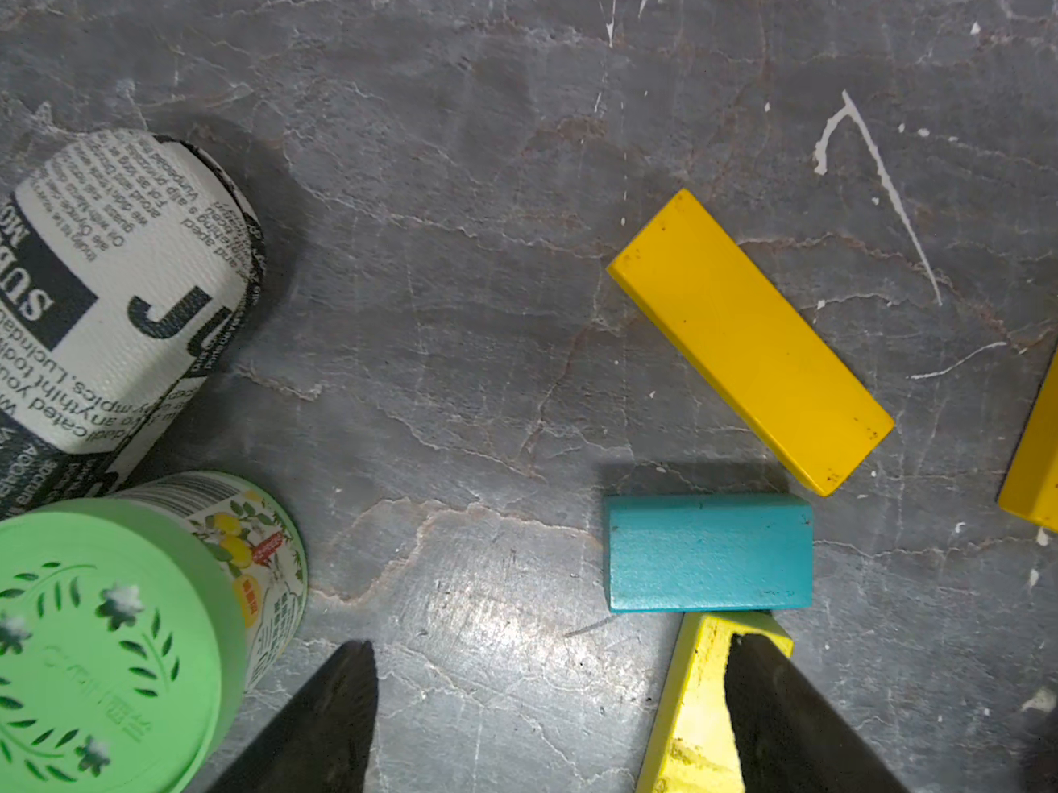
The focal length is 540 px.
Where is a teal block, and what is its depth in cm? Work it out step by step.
Position in the image: (696, 550)
Edges: (608, 554), (812, 551)
Apparent span = sqrt((812 - 608)^2 + (554 - 551)^2) = 204 px
Real span ≈ 6.0 cm
Depth = focal length * real span / apparent span = 540 * 6.0 / 204 = 15.9 cm
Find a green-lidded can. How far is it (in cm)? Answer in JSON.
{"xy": [89, 637], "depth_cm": 11.7}
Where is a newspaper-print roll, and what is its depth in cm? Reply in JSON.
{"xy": [47, 352], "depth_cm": 12.6}
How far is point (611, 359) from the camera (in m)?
0.171
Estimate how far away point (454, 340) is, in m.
0.168
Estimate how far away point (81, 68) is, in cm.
16.2
